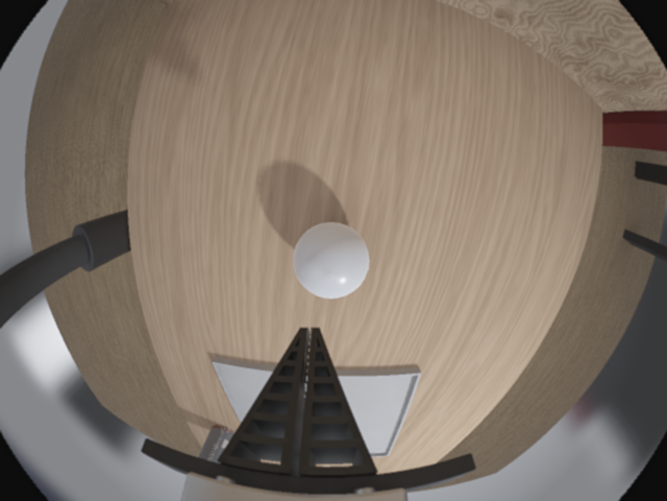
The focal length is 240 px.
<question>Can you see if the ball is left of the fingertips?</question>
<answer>no</answer>
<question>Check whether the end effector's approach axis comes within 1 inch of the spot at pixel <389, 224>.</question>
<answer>no</answer>
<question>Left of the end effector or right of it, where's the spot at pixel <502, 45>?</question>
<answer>right</answer>
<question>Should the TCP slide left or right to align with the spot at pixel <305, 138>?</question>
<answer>left</answer>
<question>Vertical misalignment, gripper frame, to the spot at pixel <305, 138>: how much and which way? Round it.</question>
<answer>up 3 inches</answer>
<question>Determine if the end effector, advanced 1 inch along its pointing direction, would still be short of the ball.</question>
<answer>yes</answer>
